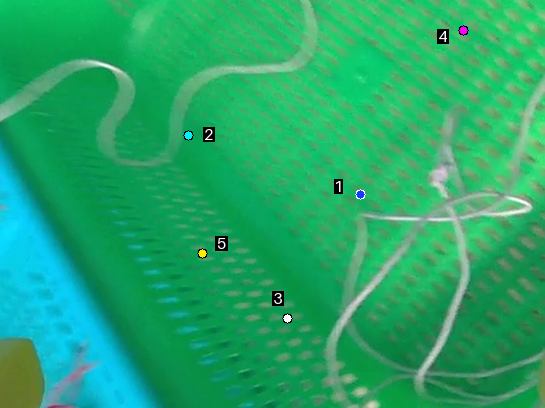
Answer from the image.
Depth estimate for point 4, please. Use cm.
~23.2cm.
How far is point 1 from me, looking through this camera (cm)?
~25.1cm.
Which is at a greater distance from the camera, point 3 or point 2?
Point 2.
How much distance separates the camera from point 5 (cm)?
~23.3cm.
